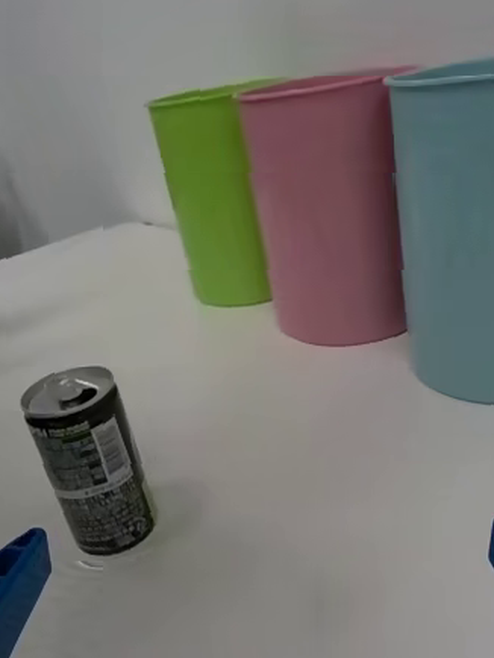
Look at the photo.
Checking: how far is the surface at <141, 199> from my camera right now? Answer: Around 108 cm.
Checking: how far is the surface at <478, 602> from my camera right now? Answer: Around 28 cm.
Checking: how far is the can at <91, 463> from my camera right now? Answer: Around 32 cm.
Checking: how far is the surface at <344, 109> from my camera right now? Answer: Around 46 cm.
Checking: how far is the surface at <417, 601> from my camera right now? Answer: Around 28 cm.
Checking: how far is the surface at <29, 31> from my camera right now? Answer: Around 117 cm.
